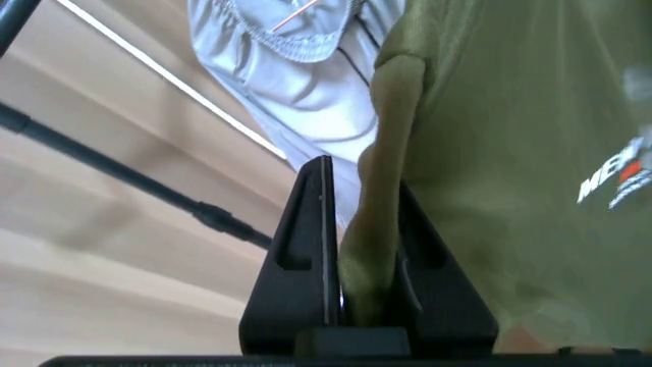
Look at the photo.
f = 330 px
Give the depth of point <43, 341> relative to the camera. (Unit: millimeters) 694
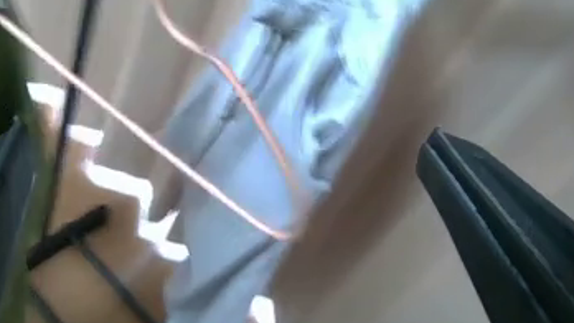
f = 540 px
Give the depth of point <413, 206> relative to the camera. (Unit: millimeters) 920
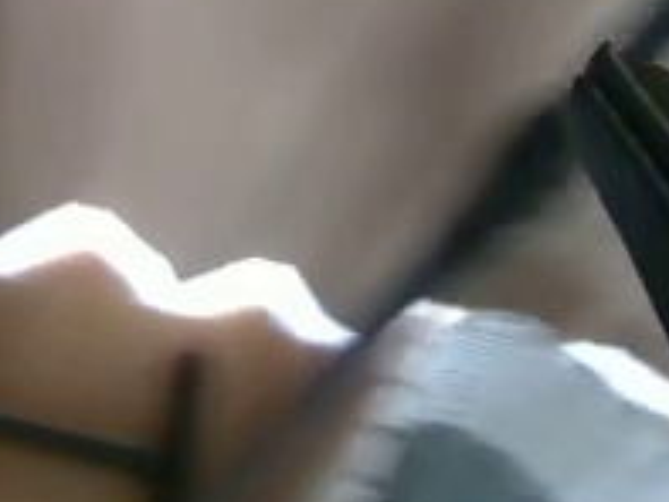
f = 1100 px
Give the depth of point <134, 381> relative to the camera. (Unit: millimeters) 1117
